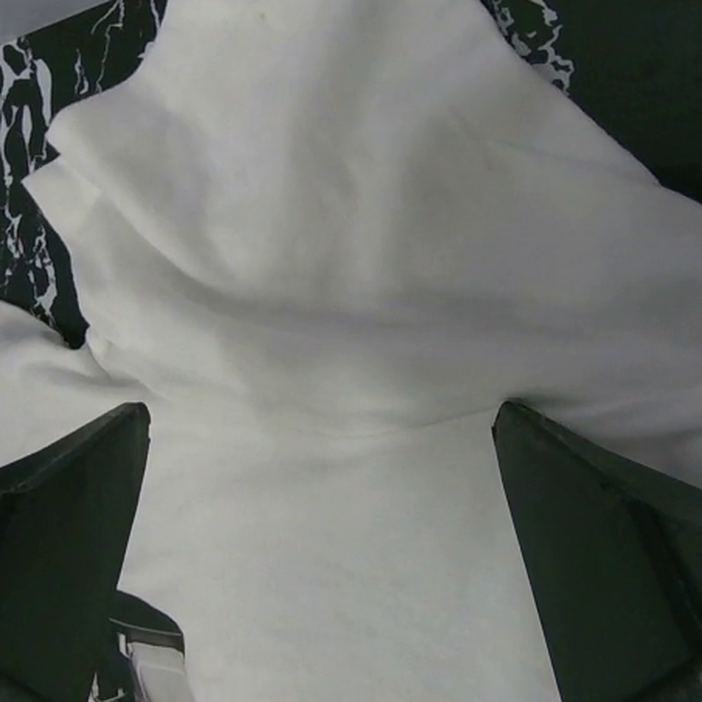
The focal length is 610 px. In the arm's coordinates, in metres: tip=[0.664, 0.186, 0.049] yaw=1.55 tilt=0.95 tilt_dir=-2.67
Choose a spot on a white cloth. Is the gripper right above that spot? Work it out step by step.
White cloth: at (347, 235)
Spot straight below the gripper: (378, 397)
Error right in the image ≈ -0.009 m
Error up in the image ≈ 0.046 m
Image right, in the arm's axes = (cos(yaw), sin(yaw)) = (cos(1.55), sin(1.55)) = (0.021, 1.000)
Image up, in the arm's axes = (-sin(yaw), cos(yaw)) = (-1.000, 0.021)
Move = error right × image right + error up × image up = -0.009 × (0.021, 1.000) + 0.046 × (-1.000, 0.021) = (-0.046, -0.008) m
Goal = tip + move = (0.664, 0.186) + (-0.046, -0.008) = (0.618, 0.178) m
Length of the move = √((-0.046)² + (-0.008)²) = 0.047 m
Lined up (within 0.02 m)? 0.047 ≥ 0.02, so no
